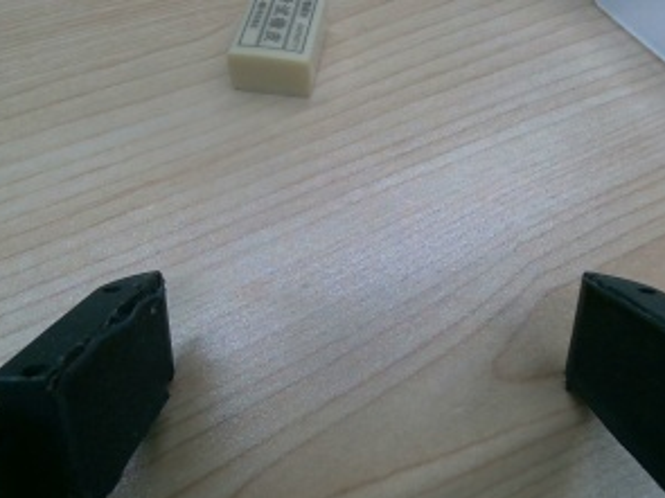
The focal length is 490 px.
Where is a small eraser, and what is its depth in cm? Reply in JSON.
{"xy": [280, 43], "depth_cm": 13.0}
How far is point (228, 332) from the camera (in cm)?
10.6
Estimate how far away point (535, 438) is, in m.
0.096
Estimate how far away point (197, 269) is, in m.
0.112
